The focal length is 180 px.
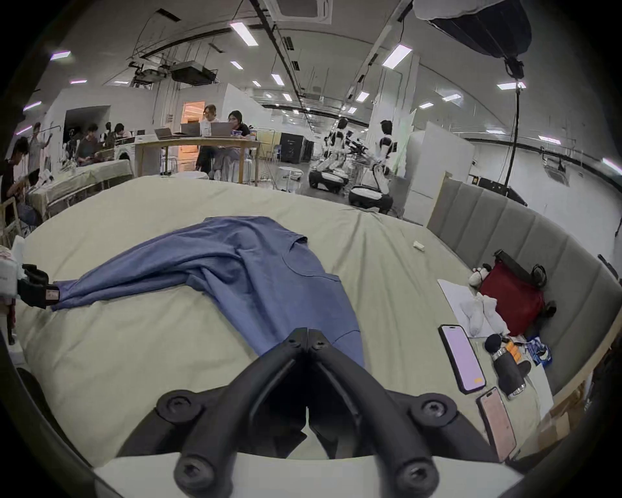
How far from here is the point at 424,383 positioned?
0.198m

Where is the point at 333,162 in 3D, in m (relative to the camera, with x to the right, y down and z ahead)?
(0.454, -1.738, 3.413)

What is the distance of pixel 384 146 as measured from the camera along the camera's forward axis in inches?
90.99

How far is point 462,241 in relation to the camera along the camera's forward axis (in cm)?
67.0

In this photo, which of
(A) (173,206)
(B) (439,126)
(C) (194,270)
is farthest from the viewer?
(B) (439,126)

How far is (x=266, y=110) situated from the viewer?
6.816m

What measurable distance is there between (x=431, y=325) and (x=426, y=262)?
318 mm

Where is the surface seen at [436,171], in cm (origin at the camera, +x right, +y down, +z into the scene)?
(201.2, -125.8, 235.6)

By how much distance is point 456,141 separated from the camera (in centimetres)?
203.1

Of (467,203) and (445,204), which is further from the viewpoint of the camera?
(445,204)

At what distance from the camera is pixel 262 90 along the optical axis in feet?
20.041

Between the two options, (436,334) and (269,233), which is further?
(269,233)

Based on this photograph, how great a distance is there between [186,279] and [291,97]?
9225mm

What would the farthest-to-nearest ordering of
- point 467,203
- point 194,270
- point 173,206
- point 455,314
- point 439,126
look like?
point 439,126 → point 467,203 → point 173,206 → point 455,314 → point 194,270

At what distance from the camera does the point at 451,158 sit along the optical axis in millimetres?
2182

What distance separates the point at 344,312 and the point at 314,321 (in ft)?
0.185

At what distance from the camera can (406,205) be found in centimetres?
273.4

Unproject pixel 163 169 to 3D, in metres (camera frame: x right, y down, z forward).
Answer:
(-2.356, -1.265, 2.135)

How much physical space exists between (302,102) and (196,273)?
9298 mm

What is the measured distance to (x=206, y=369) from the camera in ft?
0.560

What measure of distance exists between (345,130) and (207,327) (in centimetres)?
395.1

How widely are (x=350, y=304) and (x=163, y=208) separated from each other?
676mm
